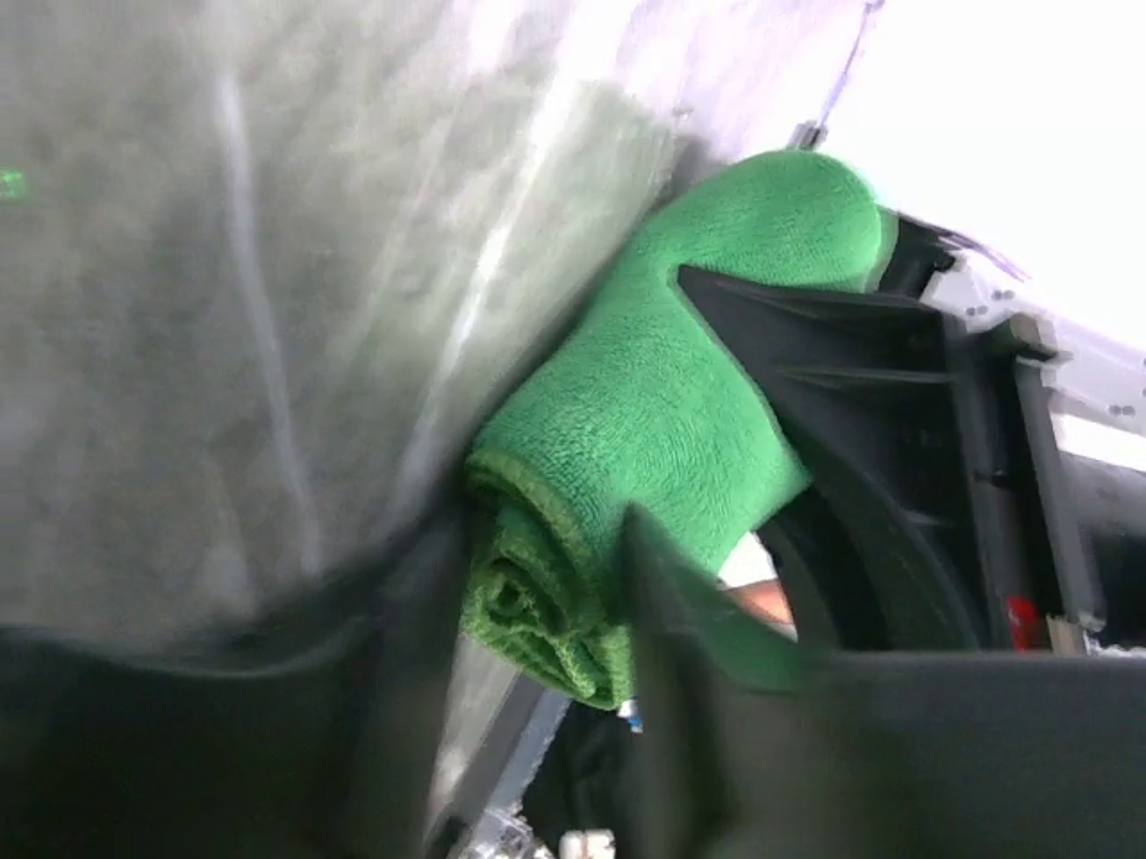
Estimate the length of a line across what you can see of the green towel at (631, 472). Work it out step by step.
Real size ≈ 15.6 cm
Edges: (494, 648), (860, 182)
Size in the image = √((860 − 494)² + (648 − 182)²) = 593 px
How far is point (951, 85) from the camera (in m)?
0.723
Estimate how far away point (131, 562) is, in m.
0.067
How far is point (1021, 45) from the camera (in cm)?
66.9
